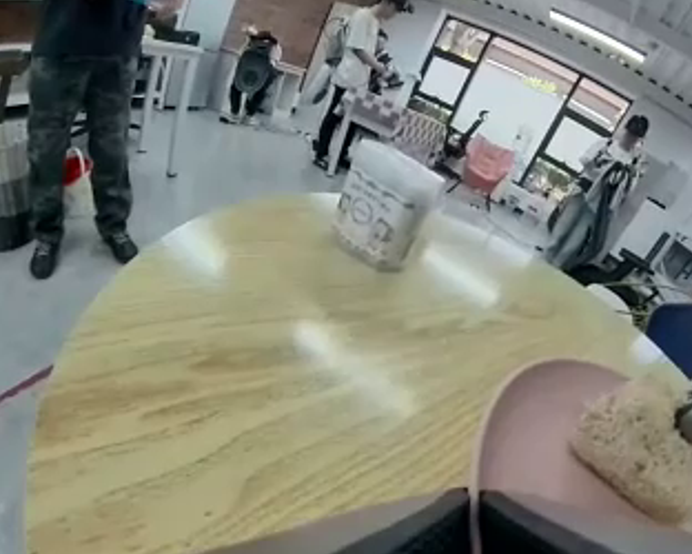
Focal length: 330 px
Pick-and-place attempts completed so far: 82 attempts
Pixel x=551, y=78 vs the point at x=646, y=446: is the first one nearer the camera? No
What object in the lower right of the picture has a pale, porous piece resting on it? It is a pink plate.
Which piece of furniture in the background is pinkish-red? A chair
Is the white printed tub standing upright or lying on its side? Standing upright
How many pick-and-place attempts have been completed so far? So far, 82 attempts have been completed.
